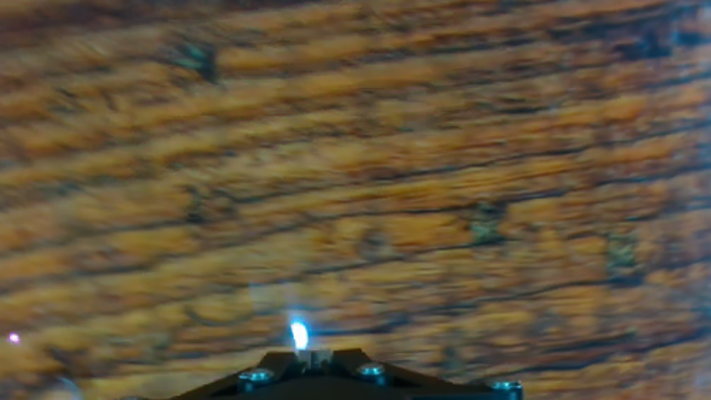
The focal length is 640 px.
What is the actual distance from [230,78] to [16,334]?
0.174 metres

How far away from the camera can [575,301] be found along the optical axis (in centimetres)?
35.6

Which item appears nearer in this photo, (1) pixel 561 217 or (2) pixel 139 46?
(2) pixel 139 46

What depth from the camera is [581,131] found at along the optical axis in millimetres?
346

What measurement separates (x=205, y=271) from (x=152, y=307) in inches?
1.31

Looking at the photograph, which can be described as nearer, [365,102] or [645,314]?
[365,102]

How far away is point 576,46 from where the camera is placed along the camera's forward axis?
0.341 m

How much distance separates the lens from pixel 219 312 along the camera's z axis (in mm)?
337

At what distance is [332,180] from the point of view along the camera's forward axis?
0.336m

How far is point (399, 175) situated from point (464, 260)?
5.8cm

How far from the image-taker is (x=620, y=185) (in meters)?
0.351

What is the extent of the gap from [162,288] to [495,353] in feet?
0.600

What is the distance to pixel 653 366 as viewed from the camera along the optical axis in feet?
1.196

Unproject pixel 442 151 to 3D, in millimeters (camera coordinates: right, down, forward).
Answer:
(45, -26, 339)

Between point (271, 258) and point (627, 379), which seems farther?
point (627, 379)

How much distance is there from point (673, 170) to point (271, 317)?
22.8 centimetres

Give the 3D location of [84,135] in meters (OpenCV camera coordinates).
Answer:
(-0.138, -0.033, 0.320)

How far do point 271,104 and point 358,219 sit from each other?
0.247 ft

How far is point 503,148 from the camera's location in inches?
13.49

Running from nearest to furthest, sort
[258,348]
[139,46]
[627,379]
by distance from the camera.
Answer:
[139,46]
[258,348]
[627,379]

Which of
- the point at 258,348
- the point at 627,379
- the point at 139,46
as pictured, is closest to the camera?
the point at 139,46

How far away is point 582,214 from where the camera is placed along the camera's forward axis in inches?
13.82

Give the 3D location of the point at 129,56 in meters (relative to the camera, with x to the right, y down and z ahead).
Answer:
(-0.114, -0.073, 0.318)
